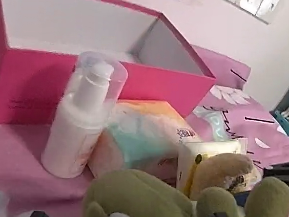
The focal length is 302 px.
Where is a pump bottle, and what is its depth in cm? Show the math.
Pixel: (82, 123)
Endpoints: (58, 105), (105, 126)
Size in the image = sqrt((105 - 58)^2 + (126 - 105)^2) = 51 px
Physical size: about 4.2 cm
Distance from the camera = focal length * physical size / size in the image = 302 * 4.2 / 51 = 24.9 cm
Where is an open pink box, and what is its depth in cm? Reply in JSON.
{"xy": [30, 83], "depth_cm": 26.3}
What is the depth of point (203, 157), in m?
0.303
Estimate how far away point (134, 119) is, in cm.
29.1
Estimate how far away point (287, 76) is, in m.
0.872
